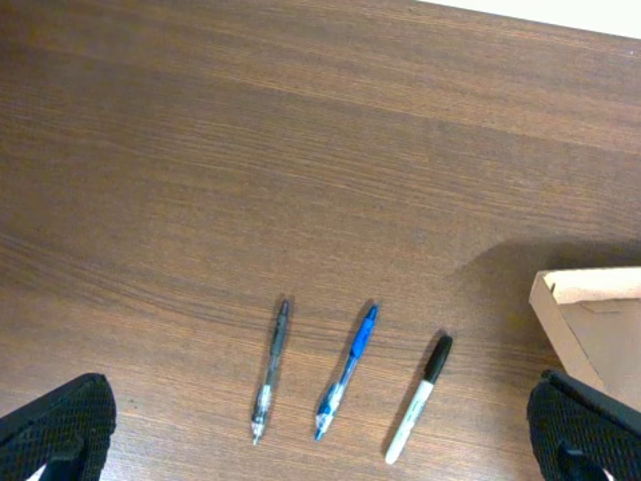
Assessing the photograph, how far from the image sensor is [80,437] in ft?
0.274

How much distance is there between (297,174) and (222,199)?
0.284 ft

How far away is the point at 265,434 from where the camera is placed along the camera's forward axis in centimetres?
43.1

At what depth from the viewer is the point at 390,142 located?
0.487 meters

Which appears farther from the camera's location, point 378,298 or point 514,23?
point 514,23

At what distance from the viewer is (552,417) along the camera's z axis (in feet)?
0.281

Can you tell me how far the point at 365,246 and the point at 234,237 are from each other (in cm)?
14.1

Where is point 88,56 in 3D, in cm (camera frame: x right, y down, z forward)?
(-27.4, -21.7, 51.3)

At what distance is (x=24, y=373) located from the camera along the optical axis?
445 mm

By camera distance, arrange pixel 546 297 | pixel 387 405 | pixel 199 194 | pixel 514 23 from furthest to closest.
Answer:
pixel 514 23, pixel 199 194, pixel 387 405, pixel 546 297

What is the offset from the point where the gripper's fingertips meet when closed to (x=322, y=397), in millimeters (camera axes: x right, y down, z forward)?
(2, 125, 342)

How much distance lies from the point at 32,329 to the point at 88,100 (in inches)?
10.27

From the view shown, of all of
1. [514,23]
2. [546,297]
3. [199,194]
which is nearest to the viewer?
[546,297]

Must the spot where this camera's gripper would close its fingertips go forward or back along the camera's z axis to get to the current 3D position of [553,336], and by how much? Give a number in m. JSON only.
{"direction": "forward", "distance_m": 0.291}

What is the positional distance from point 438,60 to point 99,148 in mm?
403

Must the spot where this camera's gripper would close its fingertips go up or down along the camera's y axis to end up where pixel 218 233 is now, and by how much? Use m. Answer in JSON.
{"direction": "up", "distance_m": 0.042}

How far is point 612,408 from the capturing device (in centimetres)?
7.2

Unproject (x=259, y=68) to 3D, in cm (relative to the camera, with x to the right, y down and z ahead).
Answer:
(-7.1, -20.0, 50.7)

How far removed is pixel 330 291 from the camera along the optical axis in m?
0.457

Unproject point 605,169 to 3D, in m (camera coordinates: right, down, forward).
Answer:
(0.321, -0.080, 0.478)

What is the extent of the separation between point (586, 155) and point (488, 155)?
0.113 meters

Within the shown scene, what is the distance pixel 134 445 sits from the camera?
0.431 meters

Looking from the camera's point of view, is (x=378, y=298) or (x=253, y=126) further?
(x=253, y=126)

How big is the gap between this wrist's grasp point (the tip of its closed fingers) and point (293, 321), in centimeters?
36.1

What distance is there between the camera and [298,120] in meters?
0.494

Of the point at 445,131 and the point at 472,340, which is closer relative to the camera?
the point at 472,340

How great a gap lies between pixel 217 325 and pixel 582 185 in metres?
0.427
